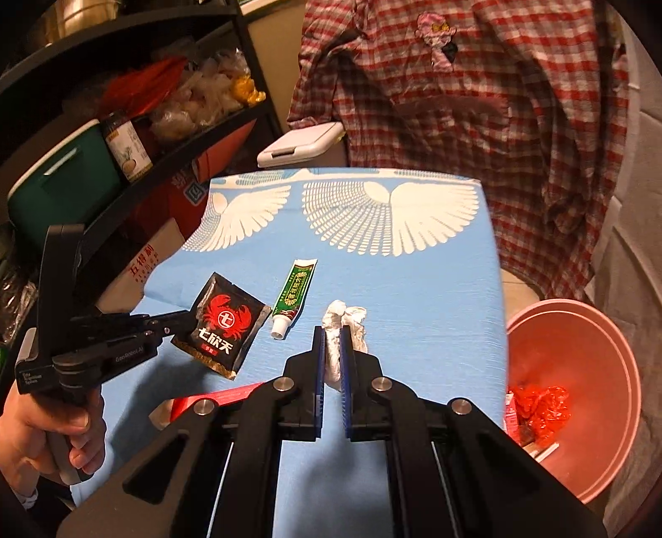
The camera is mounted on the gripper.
Prompt: Which is further off, point column 205, row 253 or the tissue wad at column 333, row 345?
Response: point column 205, row 253

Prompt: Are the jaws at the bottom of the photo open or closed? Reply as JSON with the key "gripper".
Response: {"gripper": "slightly open"}

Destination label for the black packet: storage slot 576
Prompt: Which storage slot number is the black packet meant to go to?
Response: Slot 576

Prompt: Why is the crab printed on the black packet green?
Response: The crab on the black packet is actually red, not green.

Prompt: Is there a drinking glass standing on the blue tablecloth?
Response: No, there's no drinking glass on the tablecloth.

